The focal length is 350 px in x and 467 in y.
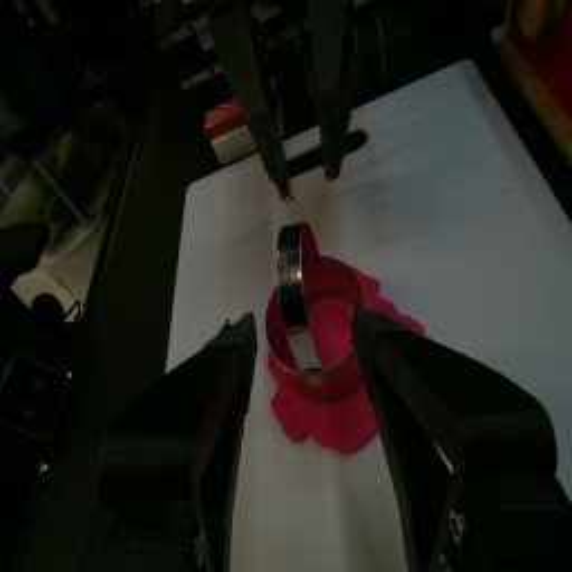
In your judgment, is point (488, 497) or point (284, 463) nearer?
point (488, 497)

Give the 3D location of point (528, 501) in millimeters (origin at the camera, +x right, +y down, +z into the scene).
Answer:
(48, 32, 68)

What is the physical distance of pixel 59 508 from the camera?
24.2 centimetres

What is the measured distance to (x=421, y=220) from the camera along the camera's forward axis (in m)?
0.252

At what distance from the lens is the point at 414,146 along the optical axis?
11.31 inches

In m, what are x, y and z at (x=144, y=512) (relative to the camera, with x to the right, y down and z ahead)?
(-0.028, 0.034, 0.070)

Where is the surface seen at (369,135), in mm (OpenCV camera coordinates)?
(75, -101, 310)

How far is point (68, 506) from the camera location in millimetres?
240

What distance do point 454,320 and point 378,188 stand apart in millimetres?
103

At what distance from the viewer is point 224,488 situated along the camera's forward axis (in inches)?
4.09

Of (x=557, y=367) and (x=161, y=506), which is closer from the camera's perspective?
(x=161, y=506)

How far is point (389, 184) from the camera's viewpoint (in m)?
0.277

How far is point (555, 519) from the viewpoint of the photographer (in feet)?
0.215

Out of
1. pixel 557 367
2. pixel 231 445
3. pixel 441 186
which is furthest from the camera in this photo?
pixel 441 186

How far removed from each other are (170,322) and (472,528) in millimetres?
253

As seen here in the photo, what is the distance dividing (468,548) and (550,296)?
180 millimetres

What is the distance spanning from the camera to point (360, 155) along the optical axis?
0.302 metres

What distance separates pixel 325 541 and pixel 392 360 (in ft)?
0.373

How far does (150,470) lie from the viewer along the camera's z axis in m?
0.070

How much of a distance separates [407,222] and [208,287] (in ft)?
0.525

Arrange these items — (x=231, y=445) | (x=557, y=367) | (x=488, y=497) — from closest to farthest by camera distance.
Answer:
(x=488, y=497) → (x=231, y=445) → (x=557, y=367)

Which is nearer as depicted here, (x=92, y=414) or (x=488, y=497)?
(x=488, y=497)

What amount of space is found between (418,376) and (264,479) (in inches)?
5.61
